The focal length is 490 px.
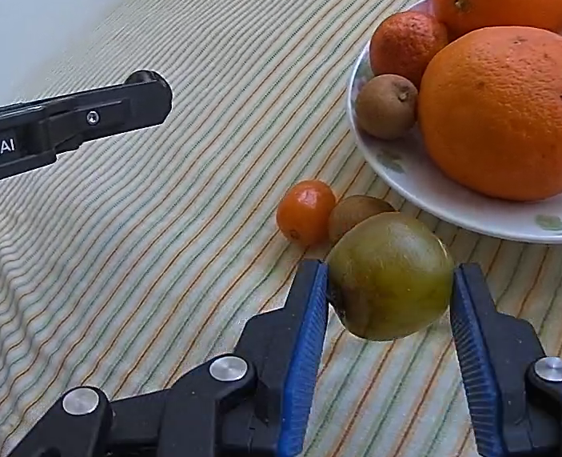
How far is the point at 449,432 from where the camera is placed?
0.142 m

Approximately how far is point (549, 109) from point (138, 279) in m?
0.189

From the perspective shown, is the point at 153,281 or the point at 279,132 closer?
the point at 153,281

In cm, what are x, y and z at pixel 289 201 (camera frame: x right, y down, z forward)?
(0.4, -1.1, 20.2)

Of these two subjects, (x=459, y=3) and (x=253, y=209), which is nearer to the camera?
(x=459, y=3)

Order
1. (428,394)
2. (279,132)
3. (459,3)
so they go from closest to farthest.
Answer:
(428,394) < (459,3) < (279,132)

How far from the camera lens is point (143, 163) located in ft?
0.942

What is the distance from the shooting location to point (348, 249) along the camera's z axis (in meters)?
0.119

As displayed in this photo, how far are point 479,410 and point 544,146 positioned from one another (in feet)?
0.310

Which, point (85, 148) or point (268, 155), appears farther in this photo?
point (85, 148)

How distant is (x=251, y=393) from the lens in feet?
0.266

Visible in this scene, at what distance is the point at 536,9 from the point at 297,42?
168mm

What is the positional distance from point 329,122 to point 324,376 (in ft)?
0.443

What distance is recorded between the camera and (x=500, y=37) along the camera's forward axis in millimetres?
149

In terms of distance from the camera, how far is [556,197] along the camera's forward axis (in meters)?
0.158

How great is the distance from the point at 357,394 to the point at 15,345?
0.591 ft

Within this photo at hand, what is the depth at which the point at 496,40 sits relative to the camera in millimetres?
149

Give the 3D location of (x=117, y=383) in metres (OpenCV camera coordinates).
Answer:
(-0.072, 0.067, 0.197)

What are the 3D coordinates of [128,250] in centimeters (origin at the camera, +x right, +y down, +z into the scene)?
(-7.8, 1.3, 24.2)

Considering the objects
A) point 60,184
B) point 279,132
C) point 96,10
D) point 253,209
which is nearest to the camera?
point 253,209

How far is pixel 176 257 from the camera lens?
229 millimetres

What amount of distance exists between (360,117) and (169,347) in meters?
0.123

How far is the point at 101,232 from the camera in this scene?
258 millimetres
